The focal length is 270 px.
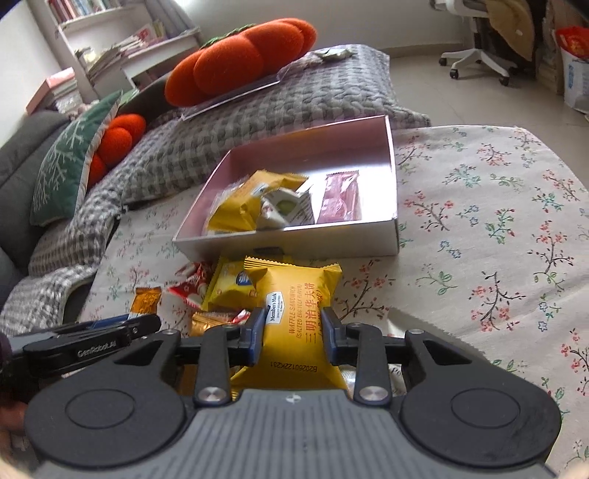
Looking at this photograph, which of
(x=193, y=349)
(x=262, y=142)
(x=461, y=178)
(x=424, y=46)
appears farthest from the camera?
(x=424, y=46)

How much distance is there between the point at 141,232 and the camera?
1.464 feet

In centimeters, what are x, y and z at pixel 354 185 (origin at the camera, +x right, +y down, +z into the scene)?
(6.5, -6.8, 27.4)

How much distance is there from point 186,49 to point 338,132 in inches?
76.00

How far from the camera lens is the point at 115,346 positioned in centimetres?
16.3

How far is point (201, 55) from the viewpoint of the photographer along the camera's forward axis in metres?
0.43

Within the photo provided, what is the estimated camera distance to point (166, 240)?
39.7 centimetres

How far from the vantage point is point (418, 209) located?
0.26 meters

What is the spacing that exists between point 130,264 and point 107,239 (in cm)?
12.0

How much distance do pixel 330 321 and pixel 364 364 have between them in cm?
4.6

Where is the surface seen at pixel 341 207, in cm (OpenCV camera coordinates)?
(4.8, -4.2, 26.1)

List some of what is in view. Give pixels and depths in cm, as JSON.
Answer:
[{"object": "pink bar", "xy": [340, 199], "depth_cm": 26.8}, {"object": "pink box", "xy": [295, 246], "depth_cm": 25.9}, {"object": "yellow waffle sandwich packet", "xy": [295, 306], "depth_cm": 13.8}]

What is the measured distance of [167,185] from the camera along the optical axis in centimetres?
48.7

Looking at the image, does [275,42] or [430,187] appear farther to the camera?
[275,42]

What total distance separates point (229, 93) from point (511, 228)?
0.54m

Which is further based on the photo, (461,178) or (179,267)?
(179,267)

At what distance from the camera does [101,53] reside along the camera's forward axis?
0.88 metres

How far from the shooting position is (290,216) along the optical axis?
0.26 m
